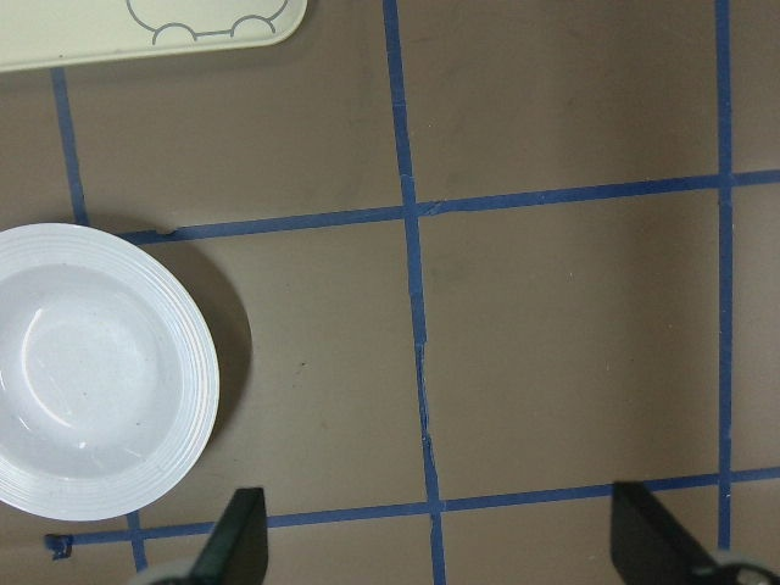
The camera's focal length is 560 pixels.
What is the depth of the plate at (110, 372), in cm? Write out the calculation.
Physical span: about 21.3 cm
Edge pixels: (109, 234), (109, 517)
Span in the image = 517 - 234 = 283 px
Distance from the camera = focal length * physical span / span in the image = 560 * 21.3 / 283 = 42.1 cm
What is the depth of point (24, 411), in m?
0.433
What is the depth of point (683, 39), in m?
0.407
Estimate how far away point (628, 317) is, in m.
0.439
